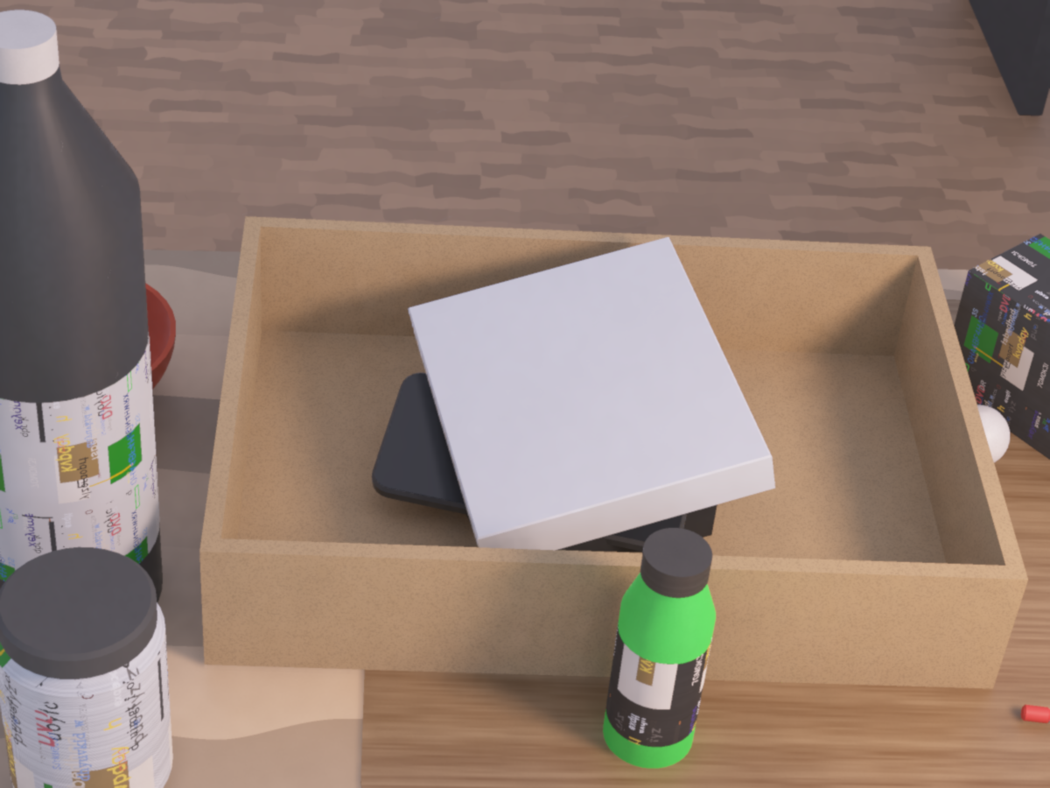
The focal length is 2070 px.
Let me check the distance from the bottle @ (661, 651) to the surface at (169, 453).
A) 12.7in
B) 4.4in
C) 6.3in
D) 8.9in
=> A
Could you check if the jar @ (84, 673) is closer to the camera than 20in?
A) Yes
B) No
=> B
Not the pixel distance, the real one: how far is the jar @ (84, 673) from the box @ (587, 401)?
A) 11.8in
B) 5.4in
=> A
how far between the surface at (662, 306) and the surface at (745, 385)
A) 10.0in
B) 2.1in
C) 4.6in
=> C
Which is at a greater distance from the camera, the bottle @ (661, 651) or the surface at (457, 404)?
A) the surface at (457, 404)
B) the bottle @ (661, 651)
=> A
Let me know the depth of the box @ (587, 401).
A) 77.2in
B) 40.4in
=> B
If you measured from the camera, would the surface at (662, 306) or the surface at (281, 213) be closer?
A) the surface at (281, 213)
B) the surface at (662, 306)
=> B
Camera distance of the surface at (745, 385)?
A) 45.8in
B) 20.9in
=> A
